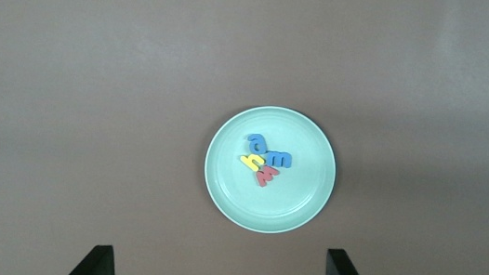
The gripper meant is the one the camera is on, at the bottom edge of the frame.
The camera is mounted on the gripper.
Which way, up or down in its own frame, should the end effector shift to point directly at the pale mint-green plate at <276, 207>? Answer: For pointing at the pale mint-green plate at <276, 207>, the required vertical shift in the gripper's own frame is down.
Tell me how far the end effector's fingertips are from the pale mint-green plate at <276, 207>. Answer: The gap between the jaw tips and the pale mint-green plate at <276, 207> is about 42.9 centimetres.
